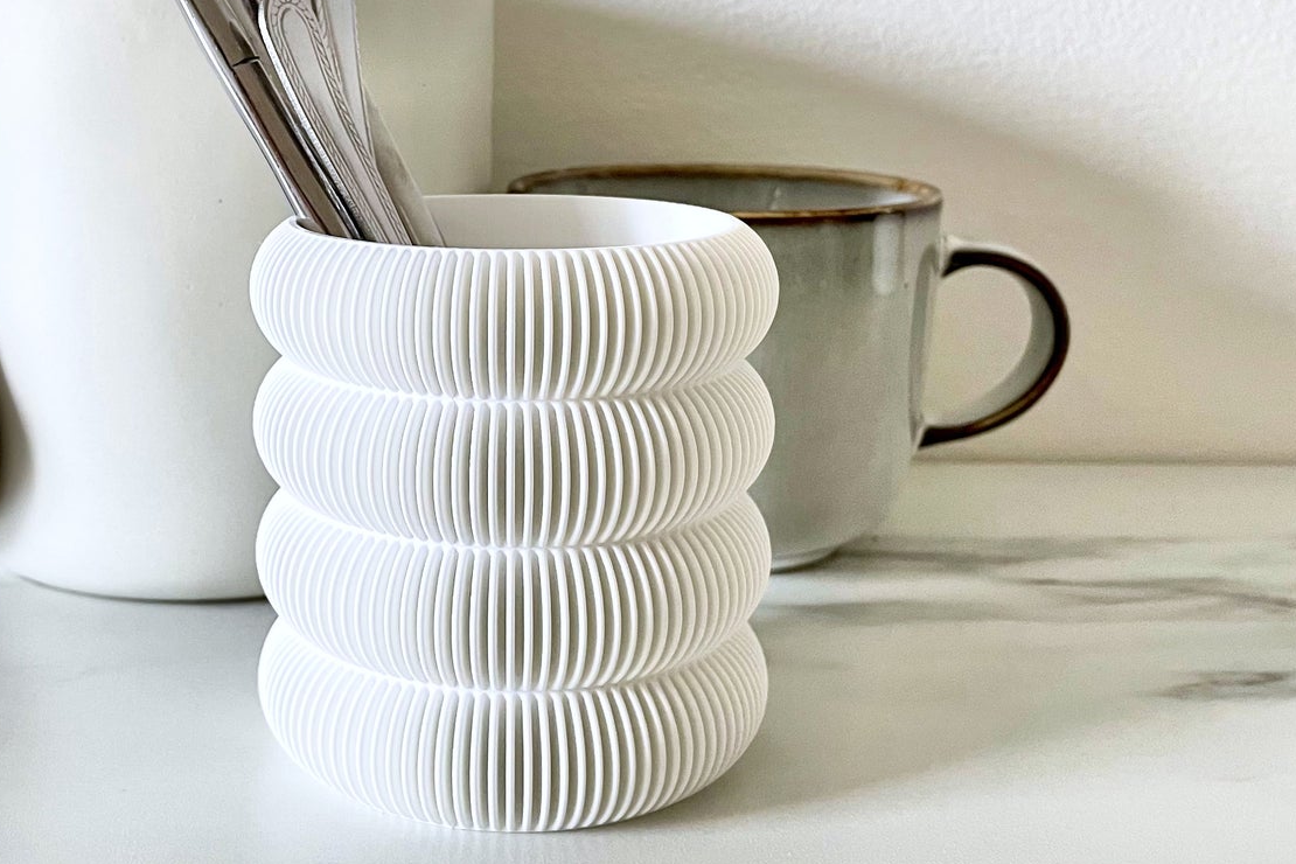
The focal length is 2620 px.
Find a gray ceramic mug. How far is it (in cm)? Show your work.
Pixel: (844, 331)
Opposite edges: (743, 169), (915, 447)
Apparent span = √((915 - 743)² + (447 - 169)²) = 327 px
True span ≈ 7.7 cm
Distance = focal length × true span / apparent span = 2620 × 7.7 / 327 = 61.7 cm
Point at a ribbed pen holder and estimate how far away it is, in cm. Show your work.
Pixel: (514, 508)
Opposite edges: (494, 827), (534, 194)
Apparent span = √((534 - 494)² + (827 - 194)²) = 634 px
True span ≈ 12.3 cm
Distance = focal length × true span / apparent span = 2620 × 12.3 / 634 = 50.8 cm
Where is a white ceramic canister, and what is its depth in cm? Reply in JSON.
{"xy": [150, 227], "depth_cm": 59.5}
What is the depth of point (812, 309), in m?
0.605
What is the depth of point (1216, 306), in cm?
71.0
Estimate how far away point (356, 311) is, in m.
0.501
